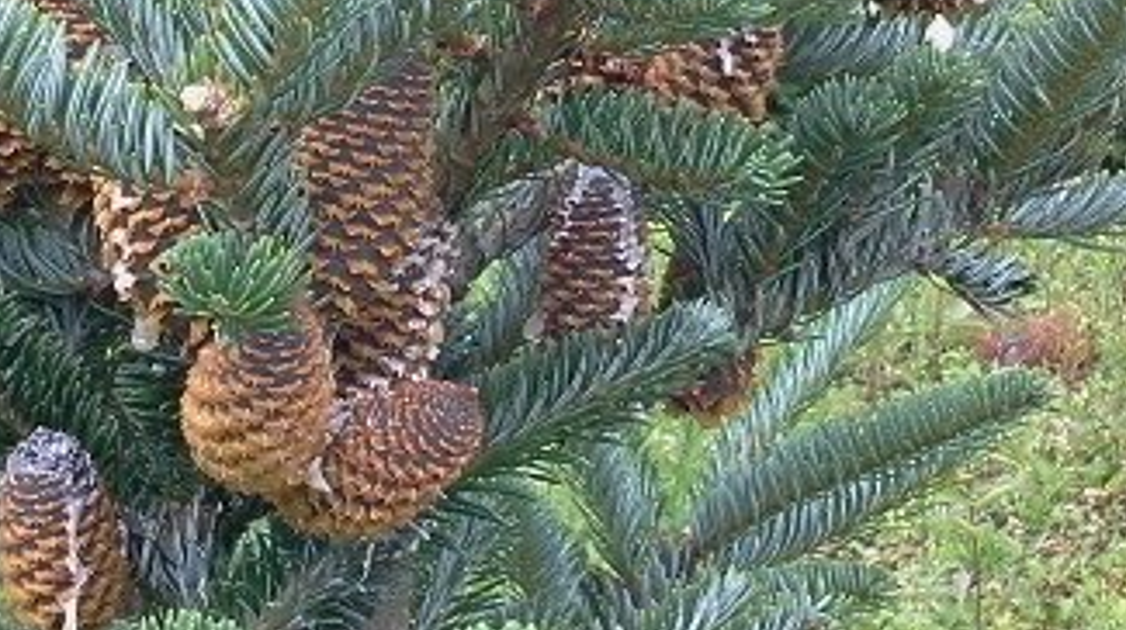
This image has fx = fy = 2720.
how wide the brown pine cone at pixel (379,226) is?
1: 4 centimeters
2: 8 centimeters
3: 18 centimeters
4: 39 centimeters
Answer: 1
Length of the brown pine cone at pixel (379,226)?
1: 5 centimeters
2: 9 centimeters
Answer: 2
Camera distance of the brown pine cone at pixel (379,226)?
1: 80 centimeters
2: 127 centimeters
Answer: 1
